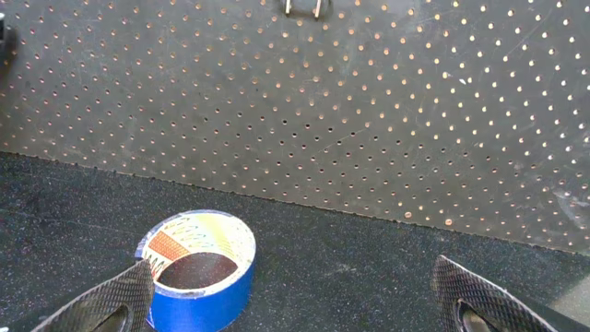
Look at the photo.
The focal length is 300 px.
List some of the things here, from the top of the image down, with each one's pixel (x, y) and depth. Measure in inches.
1. black perforated metal panel: [466, 116], 12.2 in
2. blue tape roll: [214, 307], 8.3 in

